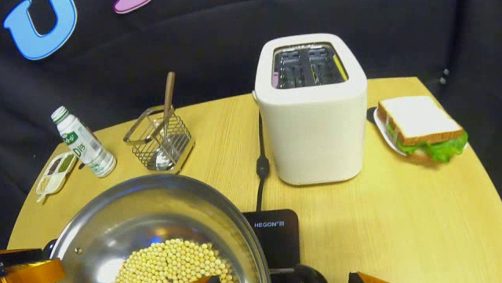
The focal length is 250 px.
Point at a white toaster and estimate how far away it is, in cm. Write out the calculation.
Position in the image: (312, 110)
Endpoints: (260, 115), (367, 103)
Span in the image = √((367 - 260)² + (115 - 103)²) = 108 px
Actual span ≈ 11.1 cm
Distance = focal length · actual span / span in the image = 250 · 11.1 / 108 = 25.7 cm
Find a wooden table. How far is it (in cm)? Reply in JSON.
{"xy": [445, 228], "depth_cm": 26.3}
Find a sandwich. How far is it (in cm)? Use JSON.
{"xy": [423, 130], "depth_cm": 30.2}
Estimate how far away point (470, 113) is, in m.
0.63
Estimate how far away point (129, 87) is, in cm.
62.7
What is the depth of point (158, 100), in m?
0.68
